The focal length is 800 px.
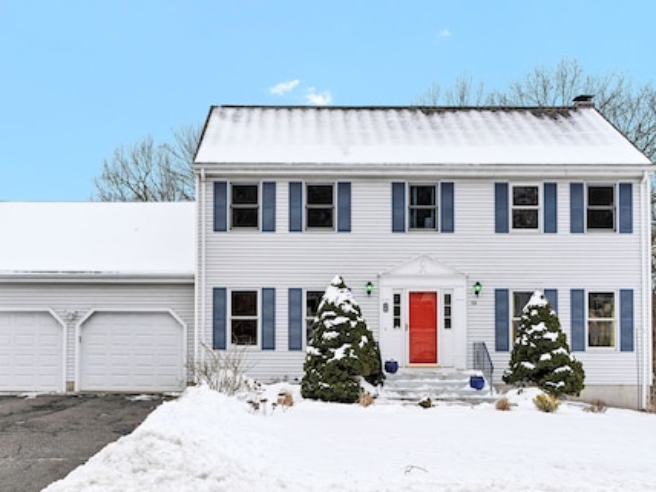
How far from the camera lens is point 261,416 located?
12723 millimetres

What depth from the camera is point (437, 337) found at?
60.4 ft

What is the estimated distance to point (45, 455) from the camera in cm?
971

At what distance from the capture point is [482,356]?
18.3 m

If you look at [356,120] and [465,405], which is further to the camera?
[356,120]

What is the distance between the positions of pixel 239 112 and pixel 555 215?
9.17 meters

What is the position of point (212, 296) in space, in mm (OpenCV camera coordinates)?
(-2678, 1170, 18352)

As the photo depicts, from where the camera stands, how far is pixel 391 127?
21236 mm

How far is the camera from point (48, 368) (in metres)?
19.3

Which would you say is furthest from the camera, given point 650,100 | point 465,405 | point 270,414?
point 650,100

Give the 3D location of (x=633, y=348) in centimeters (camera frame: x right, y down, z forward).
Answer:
(706, 237, 1877)

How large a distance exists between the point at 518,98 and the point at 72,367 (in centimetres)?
2228

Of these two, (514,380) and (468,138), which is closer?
(514,380)

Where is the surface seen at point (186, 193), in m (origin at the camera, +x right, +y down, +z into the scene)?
(-6.01, -2.21, 33.55)

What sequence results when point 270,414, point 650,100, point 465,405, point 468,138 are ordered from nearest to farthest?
point 270,414 → point 465,405 → point 468,138 → point 650,100

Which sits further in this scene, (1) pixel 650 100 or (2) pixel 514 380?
(1) pixel 650 100

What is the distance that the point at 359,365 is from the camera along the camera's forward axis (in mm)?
15997

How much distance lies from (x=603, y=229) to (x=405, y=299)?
4.96m

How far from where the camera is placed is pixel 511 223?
61.7 feet

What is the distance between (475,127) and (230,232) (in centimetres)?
735

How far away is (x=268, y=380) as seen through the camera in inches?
720

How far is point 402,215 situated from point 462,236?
1.48 meters

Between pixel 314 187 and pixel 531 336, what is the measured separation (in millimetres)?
5892
